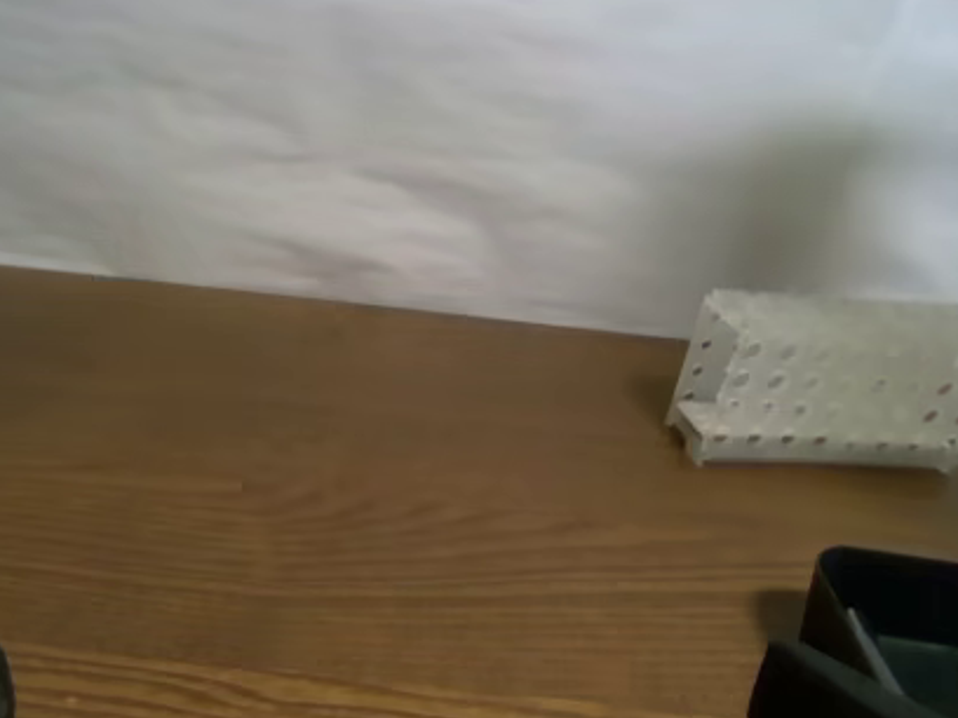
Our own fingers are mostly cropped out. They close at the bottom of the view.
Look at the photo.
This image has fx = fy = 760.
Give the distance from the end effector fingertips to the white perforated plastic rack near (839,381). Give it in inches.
17.3 inches.
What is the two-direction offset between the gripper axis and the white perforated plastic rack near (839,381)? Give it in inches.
10.2 inches to the right, 4.3 inches down.
